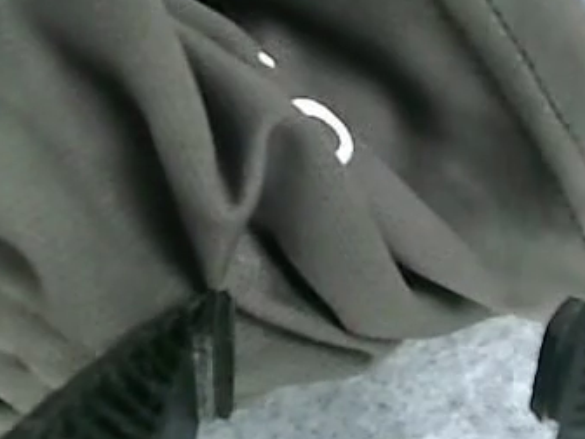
Relative to the spot at pixel (143, 394), how far back does the stitched hem at (528, 91) sit (inches)?
0.8 in
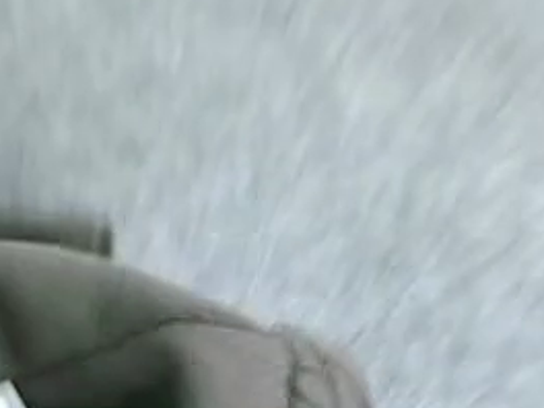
Relative to the spot at pixel (371, 386), how far back does the spot at pixel (487, 25) sit?
A. 2.6 in B. 0.9 in C. 0.5 in D. 1.5 in
A
